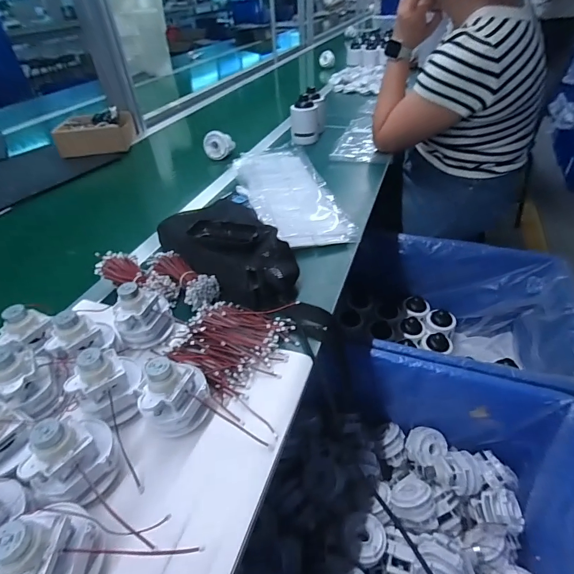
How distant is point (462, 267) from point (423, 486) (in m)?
0.557

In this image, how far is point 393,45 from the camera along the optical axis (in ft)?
2.874

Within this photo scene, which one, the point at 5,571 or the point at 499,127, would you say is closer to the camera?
the point at 5,571

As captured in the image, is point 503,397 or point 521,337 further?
point 521,337

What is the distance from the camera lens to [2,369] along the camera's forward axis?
369 mm

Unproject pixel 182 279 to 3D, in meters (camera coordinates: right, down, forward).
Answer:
(-0.158, -0.012, 0.548)

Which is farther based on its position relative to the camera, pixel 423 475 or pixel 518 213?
pixel 518 213

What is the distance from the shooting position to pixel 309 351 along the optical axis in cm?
46.2

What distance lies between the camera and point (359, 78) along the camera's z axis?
5.129ft

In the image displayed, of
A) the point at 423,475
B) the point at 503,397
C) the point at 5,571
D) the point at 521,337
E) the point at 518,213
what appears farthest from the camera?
the point at 518,213

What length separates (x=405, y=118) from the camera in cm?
87.6

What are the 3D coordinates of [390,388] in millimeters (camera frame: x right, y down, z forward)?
(205, 202, 720)

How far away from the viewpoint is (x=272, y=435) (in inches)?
14.87

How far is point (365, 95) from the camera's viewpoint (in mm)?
1468

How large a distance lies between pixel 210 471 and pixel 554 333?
75.1 centimetres

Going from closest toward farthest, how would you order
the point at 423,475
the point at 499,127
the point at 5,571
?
the point at 5,571, the point at 423,475, the point at 499,127

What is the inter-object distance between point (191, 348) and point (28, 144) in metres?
1.310

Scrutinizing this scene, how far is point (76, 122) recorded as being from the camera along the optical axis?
1150mm

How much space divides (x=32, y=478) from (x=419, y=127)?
0.953m

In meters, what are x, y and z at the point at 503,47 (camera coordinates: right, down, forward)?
(0.428, -0.474, 0.715)

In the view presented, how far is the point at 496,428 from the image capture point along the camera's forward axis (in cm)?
65.9

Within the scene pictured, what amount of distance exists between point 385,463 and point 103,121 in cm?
127.7

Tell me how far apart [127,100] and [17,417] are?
1.189 m
